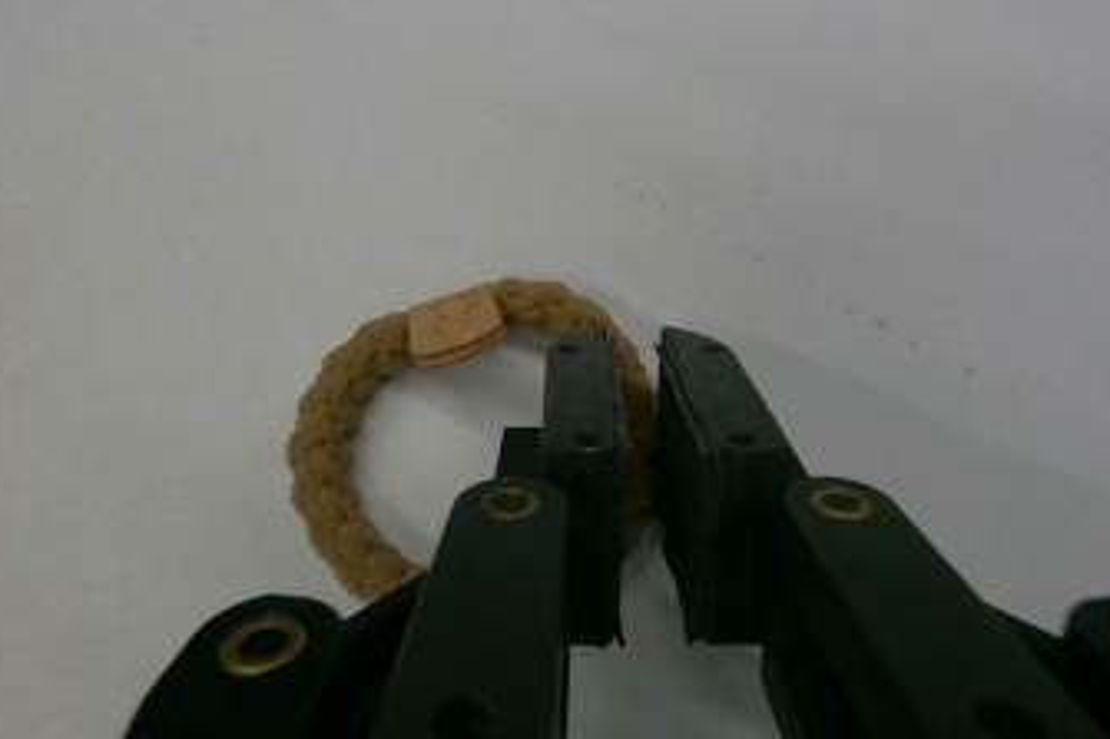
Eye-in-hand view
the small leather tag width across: 1.0 cm.
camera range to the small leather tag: 11.1 cm.
